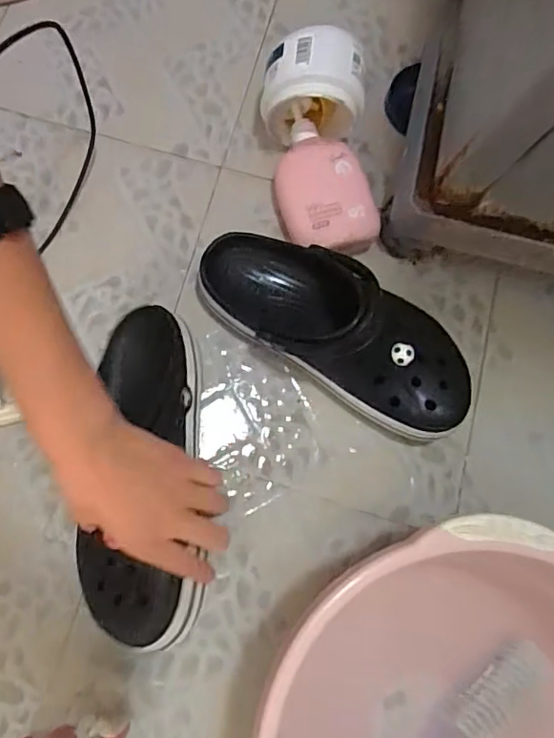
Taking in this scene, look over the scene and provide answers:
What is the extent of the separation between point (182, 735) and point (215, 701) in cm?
3.7

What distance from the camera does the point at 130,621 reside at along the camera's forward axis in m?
0.396

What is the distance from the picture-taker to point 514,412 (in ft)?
1.945

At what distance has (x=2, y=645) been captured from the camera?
1.516ft

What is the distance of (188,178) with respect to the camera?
1.910 ft

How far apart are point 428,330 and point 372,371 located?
0.230ft

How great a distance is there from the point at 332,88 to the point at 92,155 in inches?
10.11

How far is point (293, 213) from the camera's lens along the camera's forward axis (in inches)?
21.55

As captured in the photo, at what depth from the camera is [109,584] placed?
0.406 metres

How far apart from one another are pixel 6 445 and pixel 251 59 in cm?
48.9

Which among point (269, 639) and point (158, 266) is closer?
point (269, 639)

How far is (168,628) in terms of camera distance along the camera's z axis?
1.289 ft

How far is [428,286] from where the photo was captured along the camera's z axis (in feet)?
1.946

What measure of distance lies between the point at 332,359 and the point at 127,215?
0.260 m

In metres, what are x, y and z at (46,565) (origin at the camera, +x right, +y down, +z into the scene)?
(-0.210, 0.175, 0.479)

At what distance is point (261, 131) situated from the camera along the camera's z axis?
1.962 feet

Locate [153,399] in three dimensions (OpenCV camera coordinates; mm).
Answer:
(-113, 24, 481)

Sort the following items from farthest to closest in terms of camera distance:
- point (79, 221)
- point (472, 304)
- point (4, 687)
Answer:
point (472, 304) > point (79, 221) > point (4, 687)

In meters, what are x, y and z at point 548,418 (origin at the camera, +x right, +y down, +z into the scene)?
(0.250, 0.042, 0.595)

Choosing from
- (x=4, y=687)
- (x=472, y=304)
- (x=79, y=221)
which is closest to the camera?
(x=4, y=687)

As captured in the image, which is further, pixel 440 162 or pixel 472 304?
pixel 472 304

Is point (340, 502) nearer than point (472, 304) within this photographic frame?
Yes

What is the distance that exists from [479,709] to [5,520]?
41.6 centimetres
